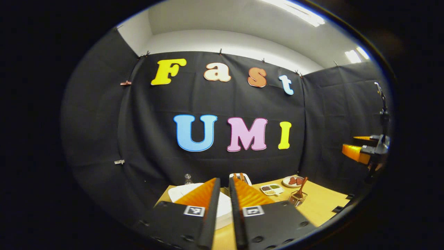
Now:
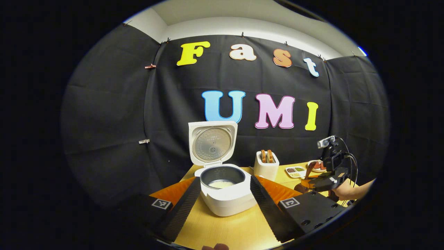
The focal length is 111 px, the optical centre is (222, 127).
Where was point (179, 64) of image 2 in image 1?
[153, 83]
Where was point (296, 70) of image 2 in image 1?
[270, 89]
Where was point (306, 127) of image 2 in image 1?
[279, 147]
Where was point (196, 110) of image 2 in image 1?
[169, 134]
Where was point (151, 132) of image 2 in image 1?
[125, 153]
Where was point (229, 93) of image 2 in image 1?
[201, 117]
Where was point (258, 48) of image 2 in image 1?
[234, 67]
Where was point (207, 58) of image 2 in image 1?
[182, 78]
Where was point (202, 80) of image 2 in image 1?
[174, 103]
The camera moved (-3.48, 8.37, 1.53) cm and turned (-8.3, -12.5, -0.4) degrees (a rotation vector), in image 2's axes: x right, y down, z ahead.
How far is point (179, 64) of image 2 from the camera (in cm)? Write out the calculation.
Match in image 1: (153, 83)
Lens distortion: too large to triangulate
Depth by eye ≈ 76.5 cm
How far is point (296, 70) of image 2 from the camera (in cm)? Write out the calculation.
Match in image 1: (270, 89)
Lens distortion: too large to triangulate
Depth by eye ≈ 73.1 cm
